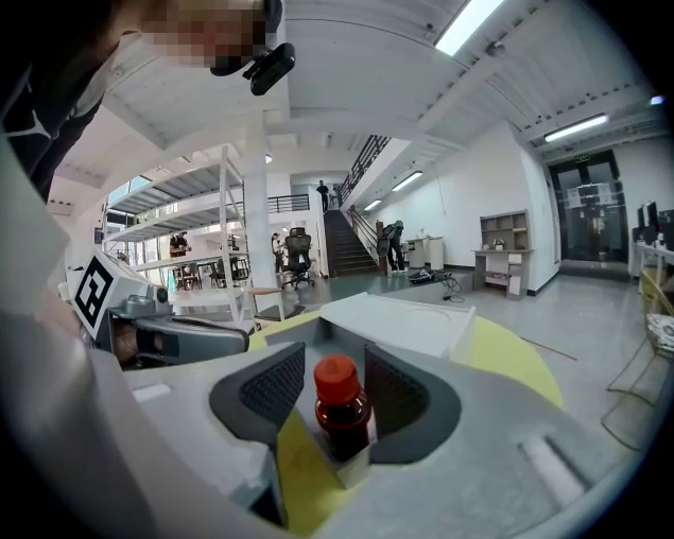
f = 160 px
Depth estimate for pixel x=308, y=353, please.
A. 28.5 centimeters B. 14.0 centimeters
A
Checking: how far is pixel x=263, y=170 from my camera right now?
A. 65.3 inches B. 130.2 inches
A
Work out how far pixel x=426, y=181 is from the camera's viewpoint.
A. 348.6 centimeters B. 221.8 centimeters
A
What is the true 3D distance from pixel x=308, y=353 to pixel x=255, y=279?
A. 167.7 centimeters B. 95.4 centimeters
A
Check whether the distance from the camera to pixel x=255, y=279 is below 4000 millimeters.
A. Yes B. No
A
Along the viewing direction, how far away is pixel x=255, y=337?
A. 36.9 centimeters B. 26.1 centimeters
A
